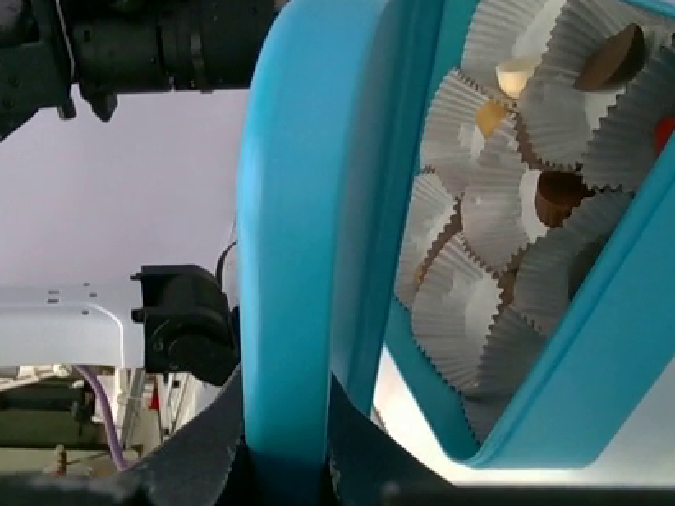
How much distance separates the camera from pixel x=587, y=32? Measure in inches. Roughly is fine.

10

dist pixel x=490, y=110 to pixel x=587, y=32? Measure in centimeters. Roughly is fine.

7

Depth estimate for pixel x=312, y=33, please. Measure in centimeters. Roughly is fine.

8

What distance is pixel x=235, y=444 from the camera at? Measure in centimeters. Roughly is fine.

9

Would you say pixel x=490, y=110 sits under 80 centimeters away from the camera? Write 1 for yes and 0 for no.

1

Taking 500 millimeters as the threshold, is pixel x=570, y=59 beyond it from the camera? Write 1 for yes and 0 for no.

0

